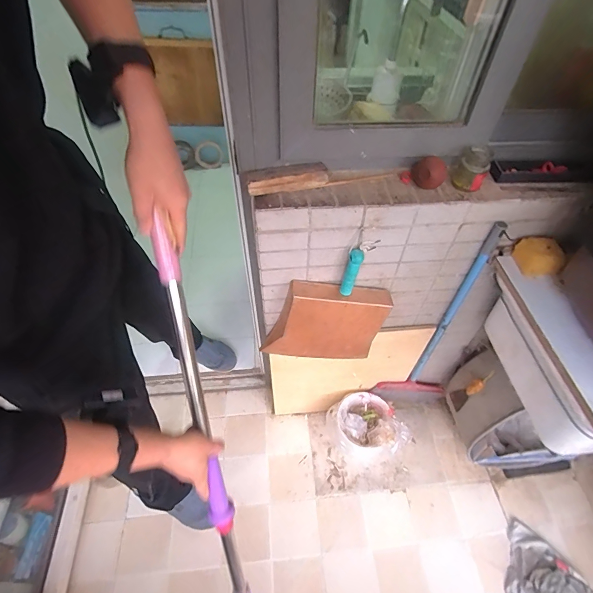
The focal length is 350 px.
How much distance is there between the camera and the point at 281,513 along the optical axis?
1.09 m

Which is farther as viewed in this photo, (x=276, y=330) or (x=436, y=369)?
(x=436, y=369)

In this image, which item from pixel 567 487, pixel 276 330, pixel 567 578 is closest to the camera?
pixel 276 330

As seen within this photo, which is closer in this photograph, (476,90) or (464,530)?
(476,90)

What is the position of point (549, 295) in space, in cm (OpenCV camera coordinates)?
(46.2, -0.1, 63.7)

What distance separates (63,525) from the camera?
1002 mm

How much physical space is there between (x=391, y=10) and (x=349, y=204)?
2210 millimetres

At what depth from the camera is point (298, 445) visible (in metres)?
1.22

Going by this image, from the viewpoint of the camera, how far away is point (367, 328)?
0.82m

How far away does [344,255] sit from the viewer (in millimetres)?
711

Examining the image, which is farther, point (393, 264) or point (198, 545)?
point (198, 545)

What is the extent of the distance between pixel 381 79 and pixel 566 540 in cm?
143.5

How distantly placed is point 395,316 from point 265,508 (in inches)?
29.19

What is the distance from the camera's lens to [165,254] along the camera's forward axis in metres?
0.47

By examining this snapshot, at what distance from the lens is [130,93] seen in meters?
0.39

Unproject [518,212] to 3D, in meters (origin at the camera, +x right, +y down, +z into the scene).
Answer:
(0.416, -0.156, 0.659)

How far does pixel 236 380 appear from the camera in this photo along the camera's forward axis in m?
1.36

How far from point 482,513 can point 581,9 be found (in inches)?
50.06

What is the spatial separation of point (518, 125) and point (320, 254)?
1.494 ft

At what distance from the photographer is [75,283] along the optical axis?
0.43m

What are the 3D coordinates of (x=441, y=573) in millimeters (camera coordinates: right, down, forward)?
(416, 794, 984)

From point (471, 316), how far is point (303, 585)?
0.89m

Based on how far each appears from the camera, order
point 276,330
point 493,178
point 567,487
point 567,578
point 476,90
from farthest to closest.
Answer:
point 567,487 → point 567,578 → point 276,330 → point 493,178 → point 476,90
